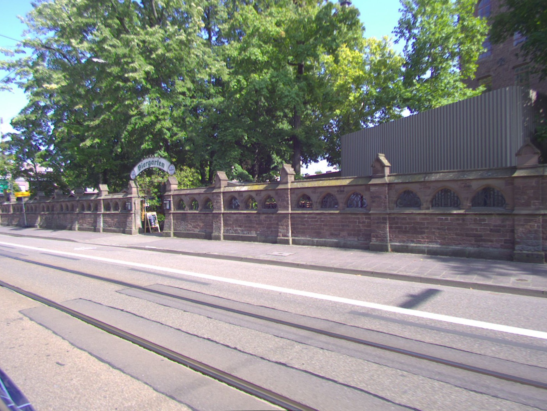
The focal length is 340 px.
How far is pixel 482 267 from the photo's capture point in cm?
764

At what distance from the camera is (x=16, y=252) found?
12411mm

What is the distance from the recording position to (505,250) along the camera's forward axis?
8.34m

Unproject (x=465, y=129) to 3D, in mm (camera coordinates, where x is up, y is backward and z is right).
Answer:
(2273, -10626, 5918)

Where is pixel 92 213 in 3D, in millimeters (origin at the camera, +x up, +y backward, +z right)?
(-489, -21534, -11570)

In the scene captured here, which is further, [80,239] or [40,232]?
[40,232]

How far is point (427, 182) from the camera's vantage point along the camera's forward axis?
30.8 feet

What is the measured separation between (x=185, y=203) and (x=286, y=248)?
21.7 ft

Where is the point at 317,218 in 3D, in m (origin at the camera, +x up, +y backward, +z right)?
(-0.43, -11.48, 1.48)

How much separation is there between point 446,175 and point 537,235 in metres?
2.37

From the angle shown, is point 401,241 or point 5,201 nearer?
point 401,241

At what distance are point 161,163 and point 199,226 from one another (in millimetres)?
4221

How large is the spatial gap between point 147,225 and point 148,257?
856cm

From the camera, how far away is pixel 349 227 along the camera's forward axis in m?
10.8

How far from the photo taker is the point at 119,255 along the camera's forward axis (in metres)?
11.0

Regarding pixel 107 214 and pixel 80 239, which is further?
pixel 107 214

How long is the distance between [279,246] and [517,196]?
6.81 metres

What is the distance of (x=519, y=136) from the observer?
9557 mm

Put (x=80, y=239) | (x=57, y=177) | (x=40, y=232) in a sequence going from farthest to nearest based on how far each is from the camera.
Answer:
(x=57, y=177) → (x=40, y=232) → (x=80, y=239)

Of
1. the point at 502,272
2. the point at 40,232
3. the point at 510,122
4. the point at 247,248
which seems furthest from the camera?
the point at 40,232

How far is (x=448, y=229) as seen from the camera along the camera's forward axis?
9.07 meters

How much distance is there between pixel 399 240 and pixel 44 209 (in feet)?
89.6

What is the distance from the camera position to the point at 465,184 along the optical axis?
8.83 m
